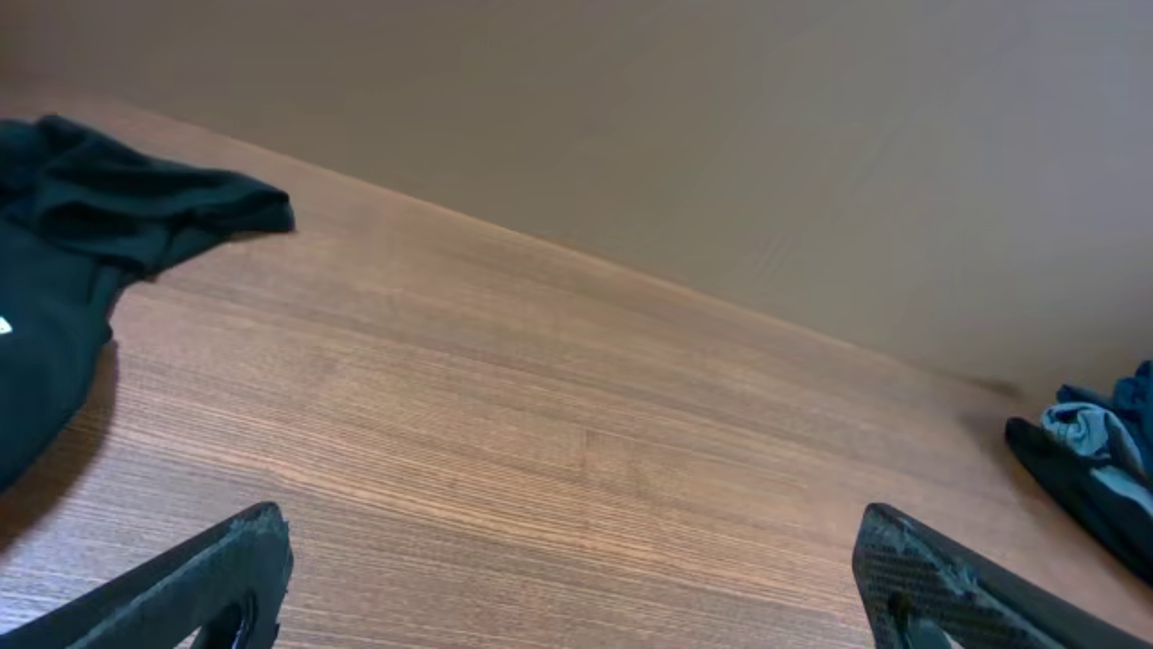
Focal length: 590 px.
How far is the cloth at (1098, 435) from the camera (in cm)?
54.3
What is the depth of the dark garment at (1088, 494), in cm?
54.3
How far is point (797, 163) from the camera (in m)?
0.576
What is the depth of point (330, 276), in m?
0.430
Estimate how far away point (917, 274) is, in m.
0.644
